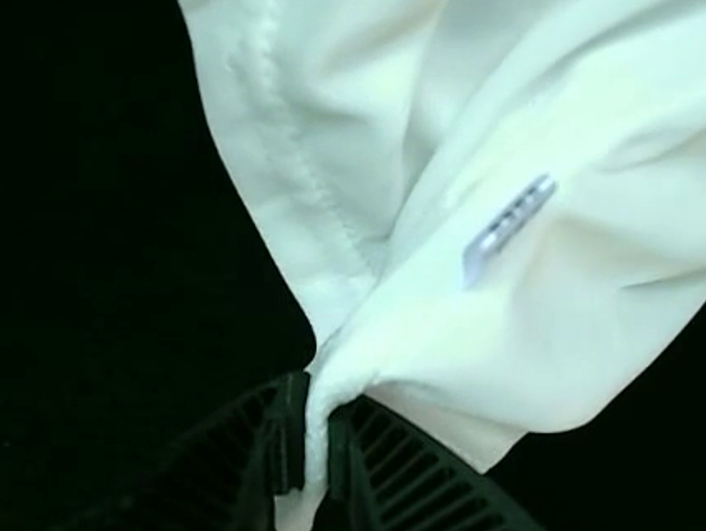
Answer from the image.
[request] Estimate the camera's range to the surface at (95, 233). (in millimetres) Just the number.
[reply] 162
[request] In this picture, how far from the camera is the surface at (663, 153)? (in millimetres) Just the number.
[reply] 139
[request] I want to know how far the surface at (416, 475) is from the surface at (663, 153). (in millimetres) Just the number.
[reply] 79
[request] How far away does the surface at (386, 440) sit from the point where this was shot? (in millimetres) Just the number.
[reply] 110
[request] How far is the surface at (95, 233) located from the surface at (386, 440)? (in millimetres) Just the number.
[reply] 86
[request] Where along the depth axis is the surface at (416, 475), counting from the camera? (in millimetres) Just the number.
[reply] 102
